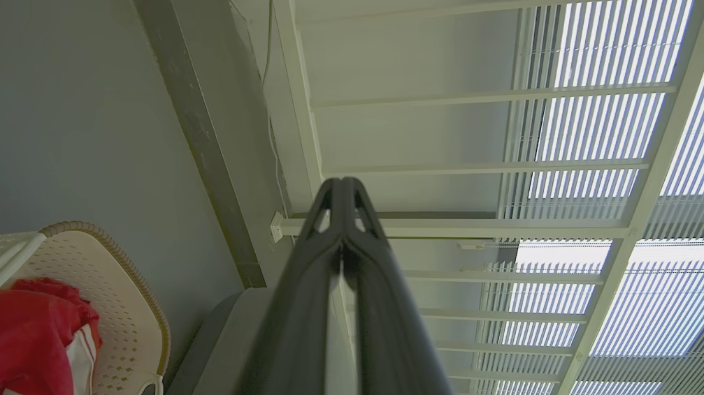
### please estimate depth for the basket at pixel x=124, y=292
Close to 0.451 m.

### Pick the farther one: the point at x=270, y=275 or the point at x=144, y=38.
The point at x=270, y=275 is more distant.

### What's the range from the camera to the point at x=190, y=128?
About 0.719 m.

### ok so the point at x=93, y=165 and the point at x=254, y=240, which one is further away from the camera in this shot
Farther: the point at x=254, y=240

